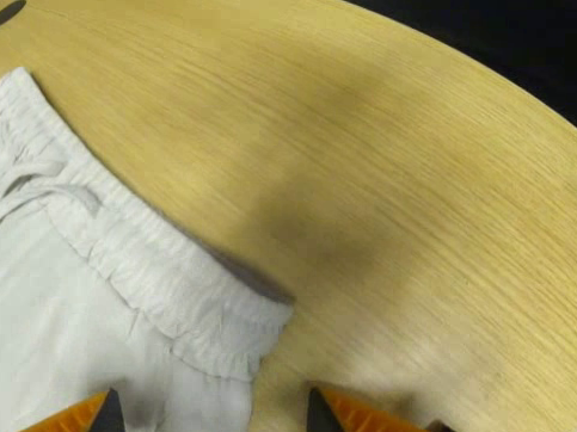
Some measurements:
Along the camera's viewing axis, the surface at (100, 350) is 147 millimeters out.
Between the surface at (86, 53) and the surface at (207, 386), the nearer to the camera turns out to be the surface at (207, 386).
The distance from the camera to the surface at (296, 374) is 149 millimeters.
